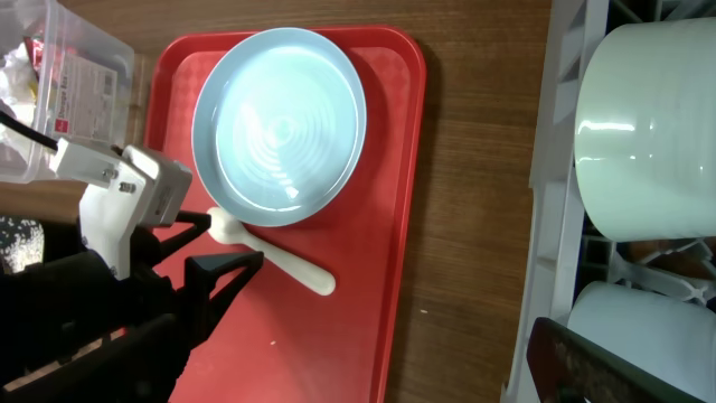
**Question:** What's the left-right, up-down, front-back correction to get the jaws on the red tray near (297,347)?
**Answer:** 55 mm to the left, then 194 mm down, then 178 mm forward

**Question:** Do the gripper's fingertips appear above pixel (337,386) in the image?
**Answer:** Yes

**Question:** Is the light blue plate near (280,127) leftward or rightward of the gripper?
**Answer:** Left

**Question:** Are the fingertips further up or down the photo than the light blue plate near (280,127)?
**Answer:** Down

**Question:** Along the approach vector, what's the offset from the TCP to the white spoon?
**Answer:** 240 mm

